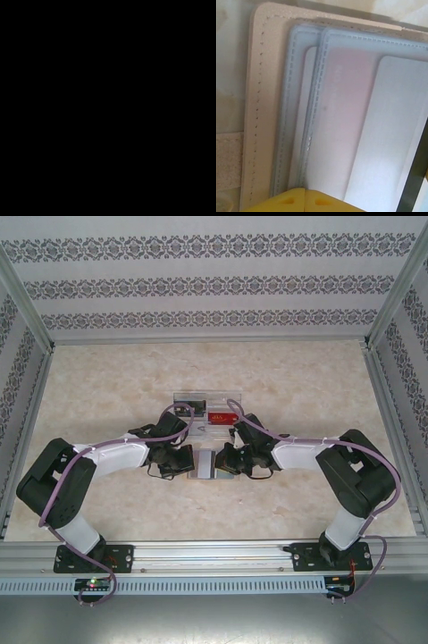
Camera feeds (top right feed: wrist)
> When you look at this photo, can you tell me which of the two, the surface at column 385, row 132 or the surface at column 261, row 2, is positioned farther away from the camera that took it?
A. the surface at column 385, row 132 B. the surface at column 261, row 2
A.
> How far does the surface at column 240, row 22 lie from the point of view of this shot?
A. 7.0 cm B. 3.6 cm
A.
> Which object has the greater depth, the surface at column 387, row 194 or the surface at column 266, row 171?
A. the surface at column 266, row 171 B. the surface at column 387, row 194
B.
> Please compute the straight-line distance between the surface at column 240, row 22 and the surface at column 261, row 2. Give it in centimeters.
0.9 cm
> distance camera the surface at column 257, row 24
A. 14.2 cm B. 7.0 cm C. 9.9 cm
B.
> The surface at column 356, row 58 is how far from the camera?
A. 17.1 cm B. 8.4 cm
B.
